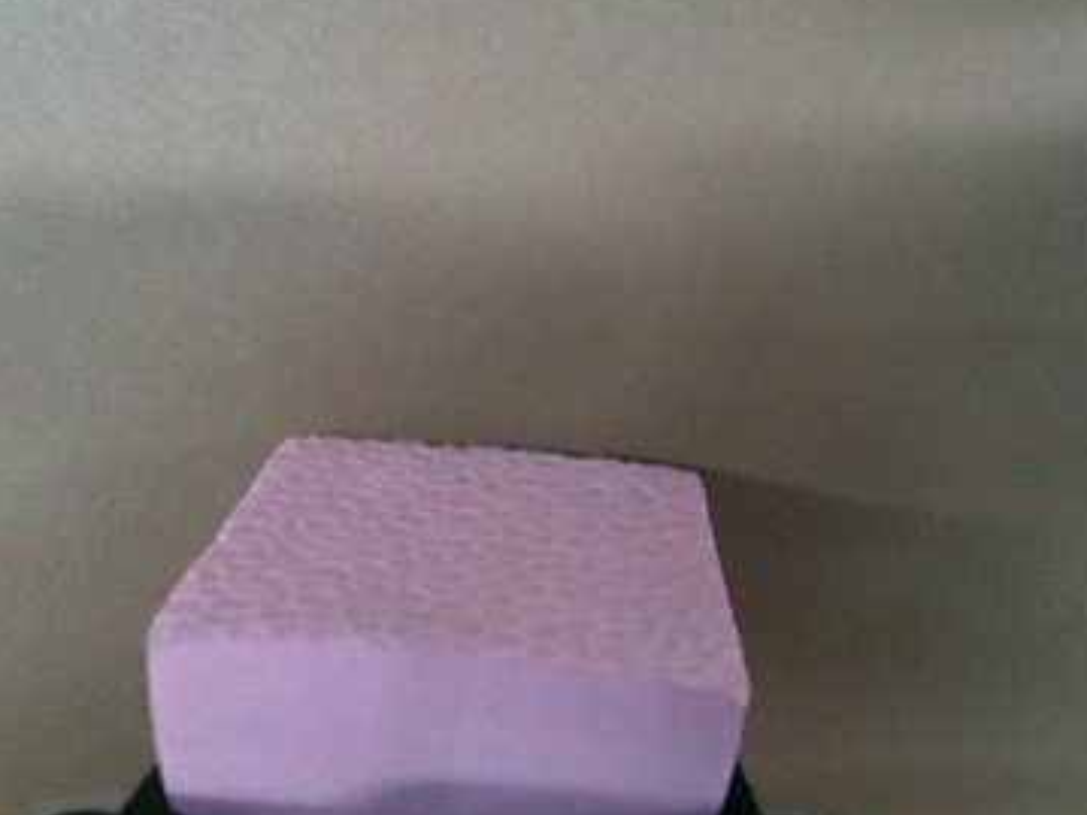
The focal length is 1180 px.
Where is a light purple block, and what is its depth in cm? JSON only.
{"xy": [449, 683], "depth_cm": 11.3}
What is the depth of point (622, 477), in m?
0.17
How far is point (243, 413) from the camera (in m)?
0.17
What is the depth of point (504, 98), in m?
0.16
